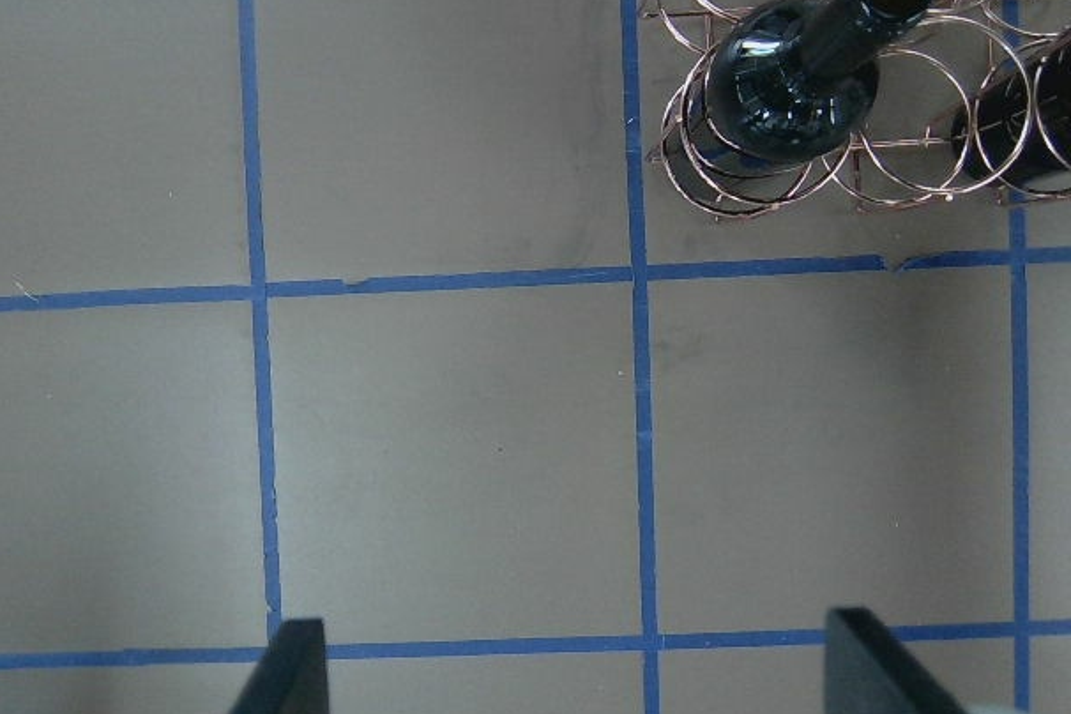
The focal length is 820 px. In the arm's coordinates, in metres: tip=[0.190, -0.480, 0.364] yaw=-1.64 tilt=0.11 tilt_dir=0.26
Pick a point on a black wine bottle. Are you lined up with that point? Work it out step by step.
Black wine bottle: pixel (794, 73)
Where the gripper would land: (552, 425)
Offset right in the image ≈ 0.100 m
Offset up in the image ≈ 0.162 m
Image right, in the arm's axes = (cos(yaw), sin(yaw)) = (cos(-1.64), sin(-1.64)) = (-0.069, -0.998)
Image up, in the arm's axes = (-sin(yaw), cos(yaw)) = (0.998, -0.069)
Move = offset right × image right + offset up × image up = 0.100 × (-0.069, -0.998) + 0.162 × (0.998, -0.069) = (0.155, -0.111) m
Target = tip + move = (0.190, -0.480) + (0.155, -0.111) = (0.345, -0.591) m
Distance to move = √(0.155² + (-0.111)²) = 0.191 m
Lined up (within 0.02 m)? 0.191 ≥ 0.02, so no
